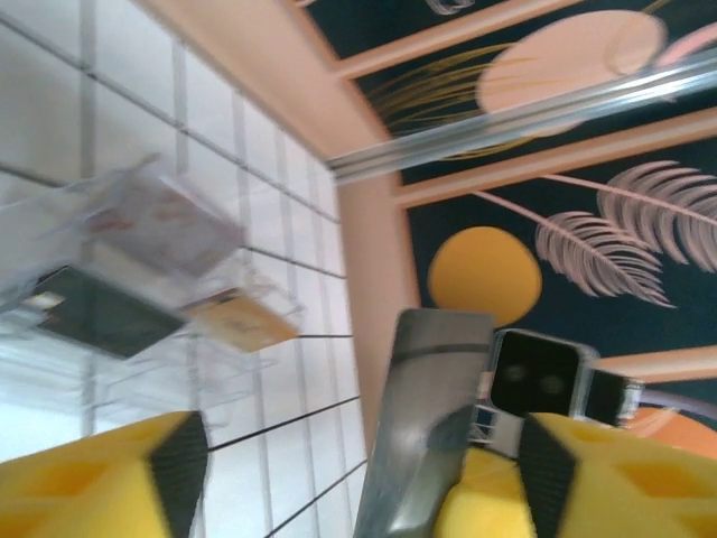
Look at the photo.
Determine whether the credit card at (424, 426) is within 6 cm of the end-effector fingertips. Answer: Yes.
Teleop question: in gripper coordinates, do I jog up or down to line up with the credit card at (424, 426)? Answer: Down.
